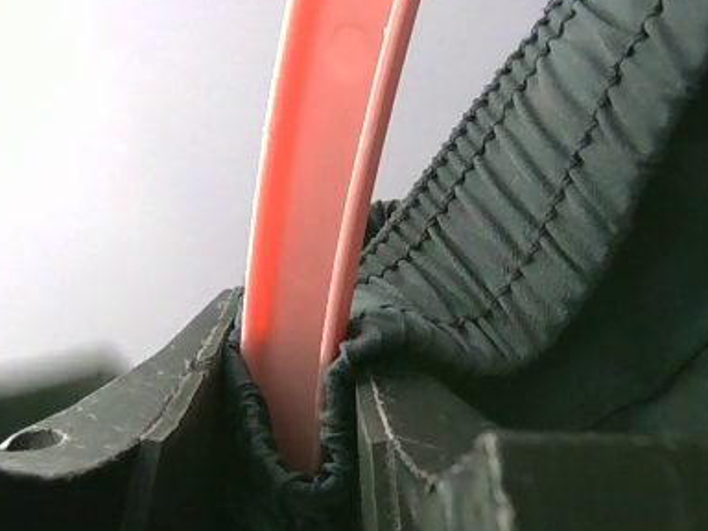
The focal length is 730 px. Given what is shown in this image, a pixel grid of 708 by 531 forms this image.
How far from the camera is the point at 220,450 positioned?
10.9 cm

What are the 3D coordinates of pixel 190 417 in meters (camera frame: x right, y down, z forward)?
(-0.020, 0.018, 0.089)

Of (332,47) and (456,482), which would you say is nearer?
(456,482)

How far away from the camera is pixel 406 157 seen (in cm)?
62.1

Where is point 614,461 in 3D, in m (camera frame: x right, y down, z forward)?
(0.012, 0.009, 0.034)

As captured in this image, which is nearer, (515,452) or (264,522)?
(515,452)

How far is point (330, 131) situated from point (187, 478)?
47 millimetres

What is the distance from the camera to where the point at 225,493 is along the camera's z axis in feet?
0.367

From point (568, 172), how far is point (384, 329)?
0.165 ft

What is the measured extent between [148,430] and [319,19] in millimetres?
53

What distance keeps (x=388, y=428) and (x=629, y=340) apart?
0.341 feet

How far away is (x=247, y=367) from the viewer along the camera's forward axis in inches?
4.38

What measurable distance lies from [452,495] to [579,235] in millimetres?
100

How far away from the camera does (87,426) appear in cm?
8.1

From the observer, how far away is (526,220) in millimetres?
138

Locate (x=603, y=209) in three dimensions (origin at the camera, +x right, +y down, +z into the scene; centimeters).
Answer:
(4.6, -1.0, 13.5)

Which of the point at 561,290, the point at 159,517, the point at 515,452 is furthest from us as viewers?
the point at 561,290

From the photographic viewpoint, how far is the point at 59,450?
0.071m

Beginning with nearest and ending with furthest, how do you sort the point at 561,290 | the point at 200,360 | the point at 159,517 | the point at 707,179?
the point at 159,517
the point at 200,360
the point at 561,290
the point at 707,179

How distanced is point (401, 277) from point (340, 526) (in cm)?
4.8

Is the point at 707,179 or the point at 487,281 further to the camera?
the point at 707,179

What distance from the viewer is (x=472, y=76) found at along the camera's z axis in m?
0.631

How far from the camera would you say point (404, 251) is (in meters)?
0.138
